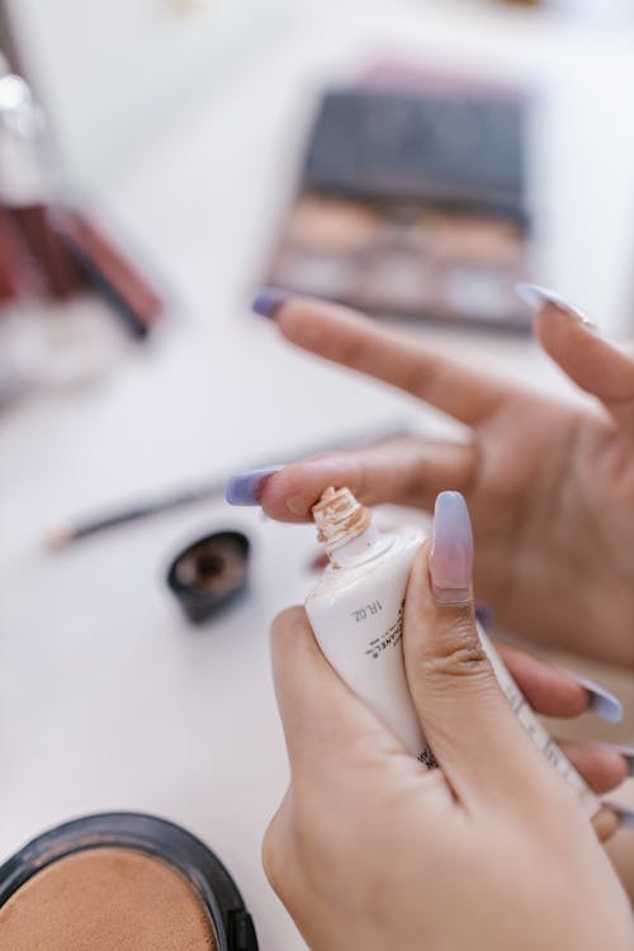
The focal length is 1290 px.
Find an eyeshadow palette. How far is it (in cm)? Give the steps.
Position in the image: (412, 207)
Endpoints: (283, 227), (524, 189)
Size in the image = √((524 − 283)² + (227 − 189)²) = 244 px
Real size ≈ 13.0 cm
Distance = focal length × real size ÷ size in the image = 1290 × 13.0 ÷ 244 = 68.7 cm
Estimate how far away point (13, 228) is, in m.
0.627
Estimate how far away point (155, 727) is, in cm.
48.6
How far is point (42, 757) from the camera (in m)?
0.480
